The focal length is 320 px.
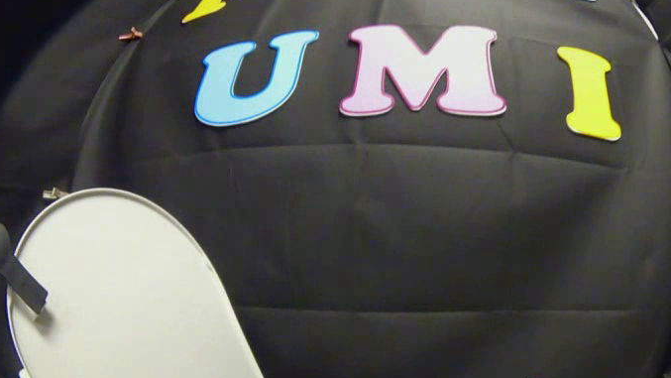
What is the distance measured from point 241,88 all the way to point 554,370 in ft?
3.60

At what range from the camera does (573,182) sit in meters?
0.58

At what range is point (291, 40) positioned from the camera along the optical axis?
0.80m

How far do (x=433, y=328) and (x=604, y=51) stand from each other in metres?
1.00

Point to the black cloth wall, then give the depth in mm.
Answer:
(443, 268), 602 mm

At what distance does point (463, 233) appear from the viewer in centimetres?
61.1

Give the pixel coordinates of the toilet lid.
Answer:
(130, 327)

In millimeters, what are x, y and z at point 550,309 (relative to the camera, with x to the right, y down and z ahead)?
(450, 283, 532)

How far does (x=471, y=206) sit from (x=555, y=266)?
24.1 centimetres

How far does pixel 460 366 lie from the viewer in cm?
54.5

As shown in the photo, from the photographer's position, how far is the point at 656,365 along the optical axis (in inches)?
16.26

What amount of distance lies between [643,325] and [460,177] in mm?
651

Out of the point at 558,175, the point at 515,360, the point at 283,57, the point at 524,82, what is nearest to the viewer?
the point at 515,360

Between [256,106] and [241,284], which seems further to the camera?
[256,106]

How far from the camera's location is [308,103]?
74.1cm

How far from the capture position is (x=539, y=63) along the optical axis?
0.66 metres

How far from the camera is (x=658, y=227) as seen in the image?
50.4cm

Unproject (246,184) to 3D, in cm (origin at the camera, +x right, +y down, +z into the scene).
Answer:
(-20.3, -2.1, 72.1)

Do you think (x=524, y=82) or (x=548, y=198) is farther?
(x=524, y=82)
